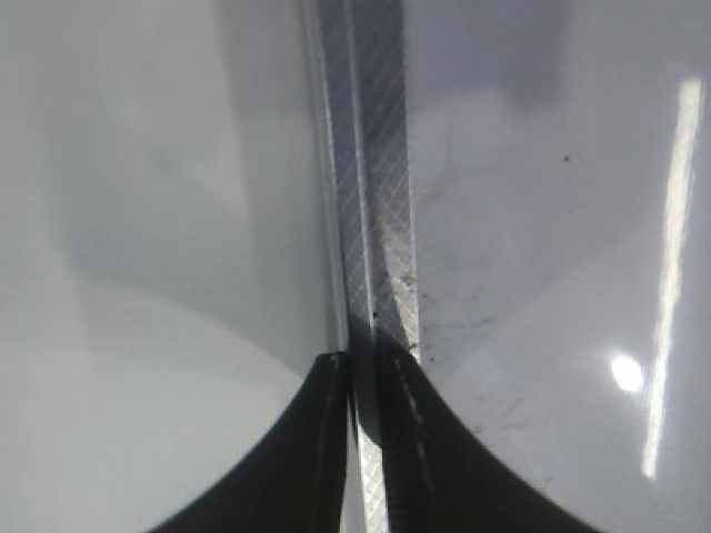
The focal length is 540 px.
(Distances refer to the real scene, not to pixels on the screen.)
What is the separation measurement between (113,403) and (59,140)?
0.055 metres

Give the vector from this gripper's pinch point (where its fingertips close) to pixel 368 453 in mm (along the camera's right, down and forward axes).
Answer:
(0, 12, 6)

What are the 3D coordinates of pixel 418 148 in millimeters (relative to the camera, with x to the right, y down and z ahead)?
(12, -20, 109)

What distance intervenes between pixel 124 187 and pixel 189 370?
1.62 inches

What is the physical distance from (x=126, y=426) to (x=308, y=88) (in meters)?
0.081

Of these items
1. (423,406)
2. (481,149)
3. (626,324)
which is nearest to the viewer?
(423,406)

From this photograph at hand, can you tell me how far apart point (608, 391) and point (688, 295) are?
0.030 metres

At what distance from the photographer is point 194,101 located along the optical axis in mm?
102

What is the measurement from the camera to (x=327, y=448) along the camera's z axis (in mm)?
81

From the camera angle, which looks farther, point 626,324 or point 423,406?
point 626,324

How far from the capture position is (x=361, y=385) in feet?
0.390

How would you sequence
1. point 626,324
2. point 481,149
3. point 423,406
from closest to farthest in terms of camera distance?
1. point 423,406
2. point 481,149
3. point 626,324

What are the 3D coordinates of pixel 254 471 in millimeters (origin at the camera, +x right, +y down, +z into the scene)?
(-13, 30, 74)

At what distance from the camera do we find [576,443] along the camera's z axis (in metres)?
0.140

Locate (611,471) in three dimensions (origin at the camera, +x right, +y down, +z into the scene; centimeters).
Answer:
(6.8, 5.9, 14.6)

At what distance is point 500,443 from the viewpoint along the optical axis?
0.442 ft

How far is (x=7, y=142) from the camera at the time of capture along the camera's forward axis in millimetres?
97

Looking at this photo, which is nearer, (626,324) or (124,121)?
(124,121)

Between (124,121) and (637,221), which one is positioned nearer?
(124,121)

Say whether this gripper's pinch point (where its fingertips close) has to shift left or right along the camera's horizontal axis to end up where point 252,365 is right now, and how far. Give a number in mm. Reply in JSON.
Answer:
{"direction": "left", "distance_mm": 25}

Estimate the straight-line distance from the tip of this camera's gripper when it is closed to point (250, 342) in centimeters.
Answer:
3.0

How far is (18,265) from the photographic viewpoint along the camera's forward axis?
0.341ft

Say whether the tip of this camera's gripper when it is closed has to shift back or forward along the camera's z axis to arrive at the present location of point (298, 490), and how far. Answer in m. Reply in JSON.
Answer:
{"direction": "back", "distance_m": 0.051}

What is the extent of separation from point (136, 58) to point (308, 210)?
4.2 cm

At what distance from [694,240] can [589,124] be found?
41 millimetres

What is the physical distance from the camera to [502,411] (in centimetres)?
13.2

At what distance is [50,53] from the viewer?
9.4 centimetres
